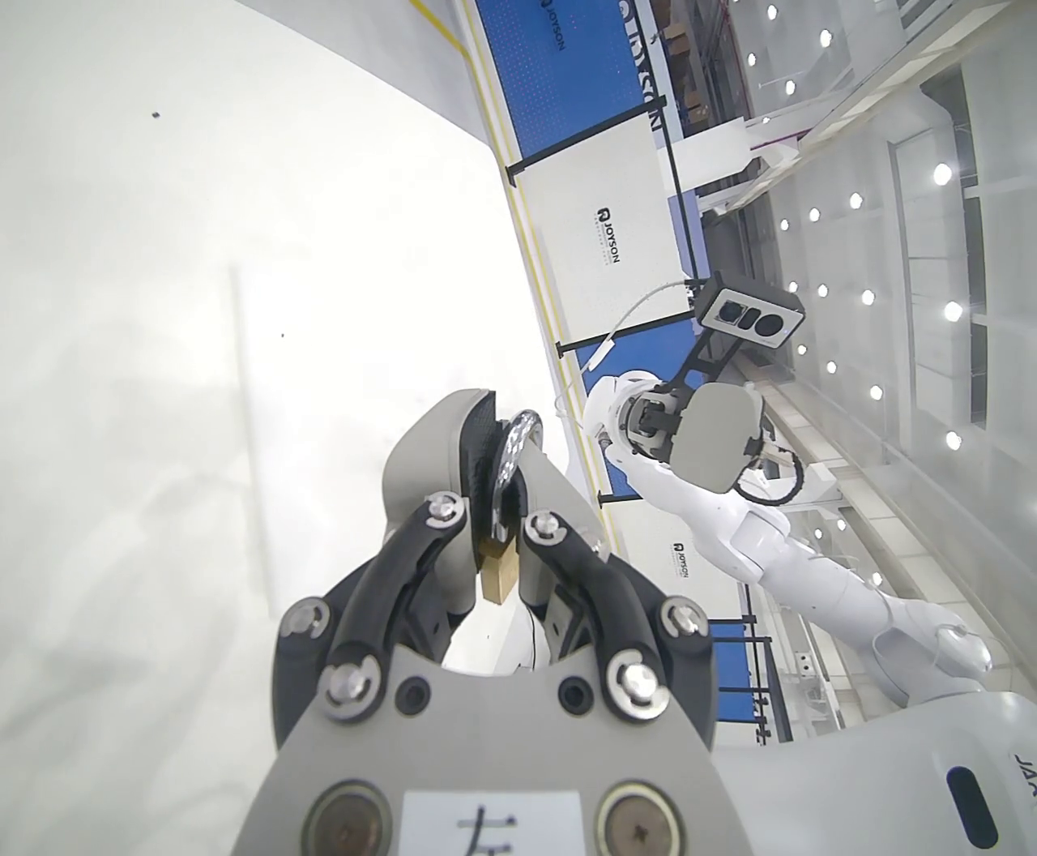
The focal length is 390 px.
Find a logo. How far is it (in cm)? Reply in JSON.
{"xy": [606, 233], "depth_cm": 283.5}
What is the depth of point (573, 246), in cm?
295.8
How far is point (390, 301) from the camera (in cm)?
32.9
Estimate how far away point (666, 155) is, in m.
2.524
